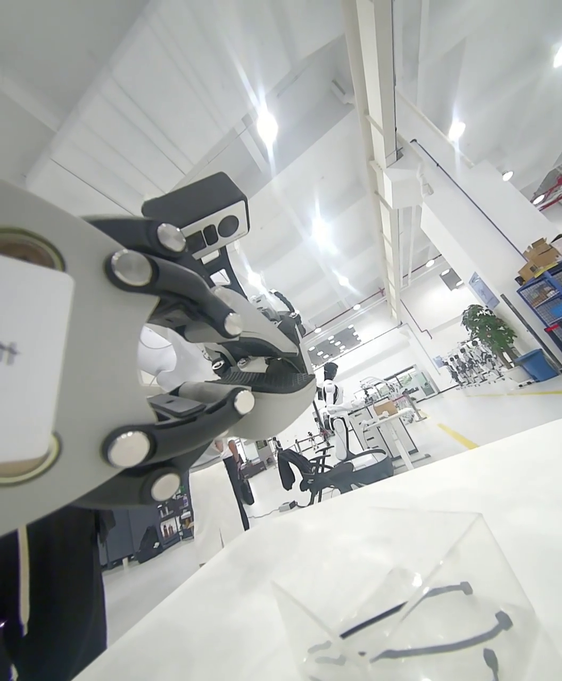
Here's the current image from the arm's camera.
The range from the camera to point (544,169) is 458 cm.
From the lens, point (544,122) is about 405 cm away.
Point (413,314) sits 649 cm from the camera.
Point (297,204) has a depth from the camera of 498 cm.
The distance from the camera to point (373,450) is 284 cm.
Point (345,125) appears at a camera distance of 454 cm.
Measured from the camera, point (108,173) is 371 cm away.
